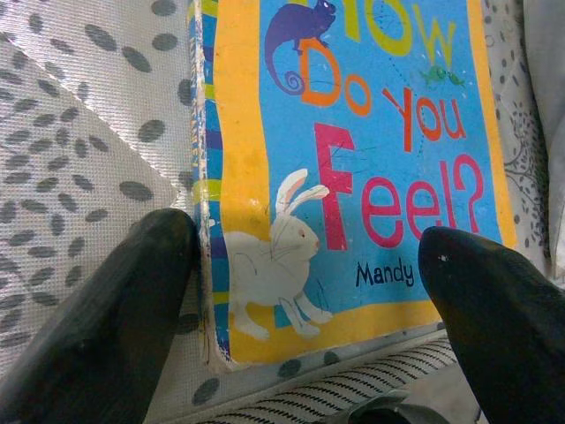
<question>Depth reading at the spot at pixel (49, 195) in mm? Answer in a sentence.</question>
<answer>I'd estimate 85mm.</answer>
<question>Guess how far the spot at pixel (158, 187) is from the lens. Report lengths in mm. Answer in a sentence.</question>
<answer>The spot at pixel (158, 187) sits about 98mm away.</answer>
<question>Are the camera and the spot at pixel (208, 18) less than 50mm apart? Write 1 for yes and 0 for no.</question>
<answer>0</answer>
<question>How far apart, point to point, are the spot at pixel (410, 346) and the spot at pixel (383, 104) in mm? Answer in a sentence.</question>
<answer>My estimate is 93mm.</answer>
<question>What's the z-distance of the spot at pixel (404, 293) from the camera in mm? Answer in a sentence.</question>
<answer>It's about 127mm away.</answer>
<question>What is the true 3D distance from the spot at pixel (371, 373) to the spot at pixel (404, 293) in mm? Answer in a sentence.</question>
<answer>My estimate is 29mm.</answer>
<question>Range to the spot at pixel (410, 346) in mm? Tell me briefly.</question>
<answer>Depth: 137mm.</answer>
